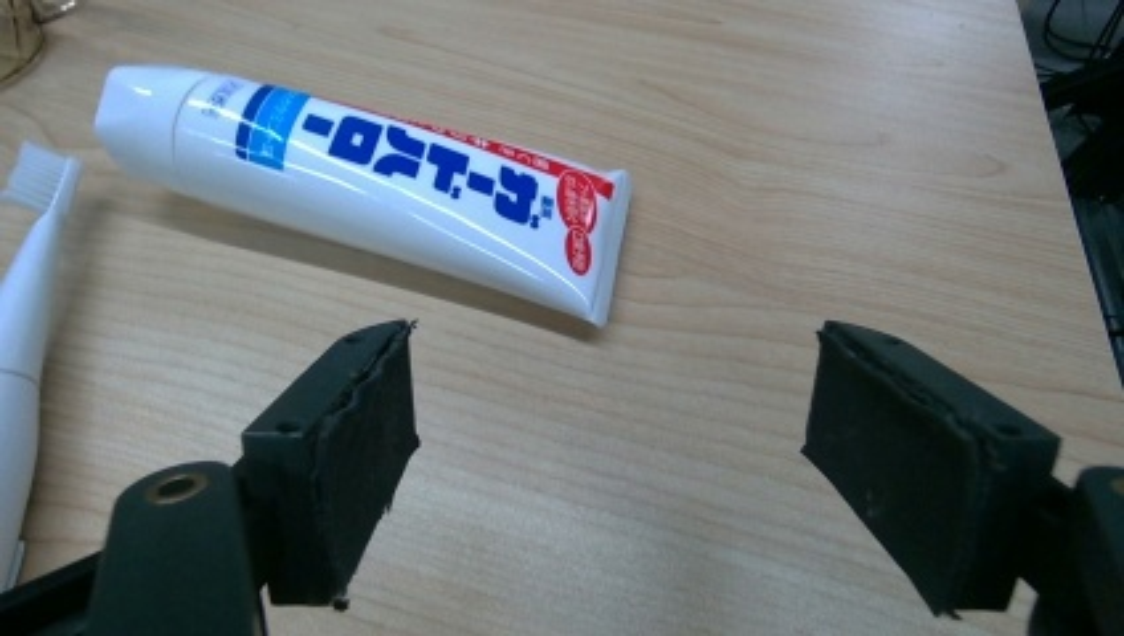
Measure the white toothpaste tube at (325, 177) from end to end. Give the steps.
True span ≈ 15.3 cm
Edges: (97, 121), (617, 249)
Span in pixels = √((617 − 97)² + (249 − 121)²) = 536 px
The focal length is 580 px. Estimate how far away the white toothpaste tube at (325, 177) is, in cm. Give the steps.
Depth = focal length × true span ÷ span in pixels = 580 × 15.3 ÷ 536 = 16.6 cm
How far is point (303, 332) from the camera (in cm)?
16.5
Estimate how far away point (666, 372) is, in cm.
16.2
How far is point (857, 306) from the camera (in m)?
0.177
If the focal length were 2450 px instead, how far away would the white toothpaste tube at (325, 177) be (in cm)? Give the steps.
Depth = focal length × true span ÷ span in pixels = 2450 × 15.3 ÷ 536 = 69.9 cm
